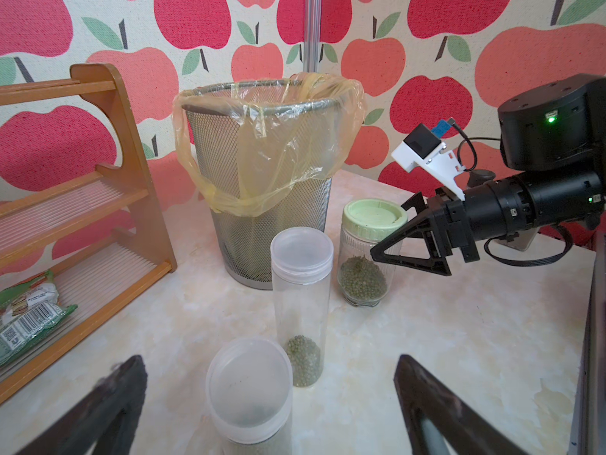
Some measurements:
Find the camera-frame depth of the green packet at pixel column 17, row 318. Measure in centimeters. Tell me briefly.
About 33.7 cm from the camera.

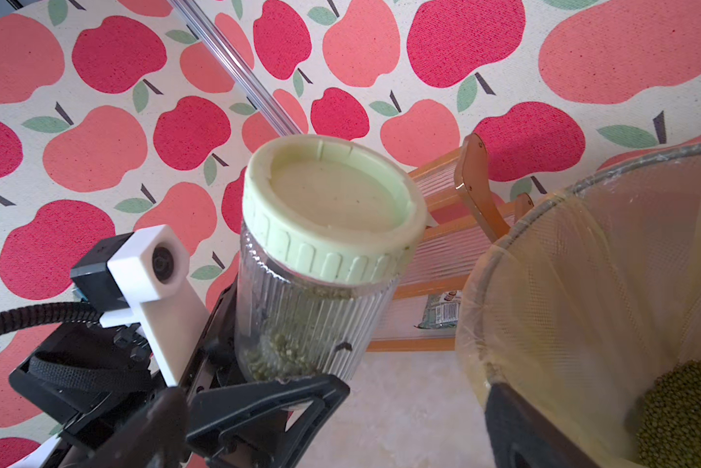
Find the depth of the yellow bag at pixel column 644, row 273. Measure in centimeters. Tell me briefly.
About 30.5 cm from the camera.

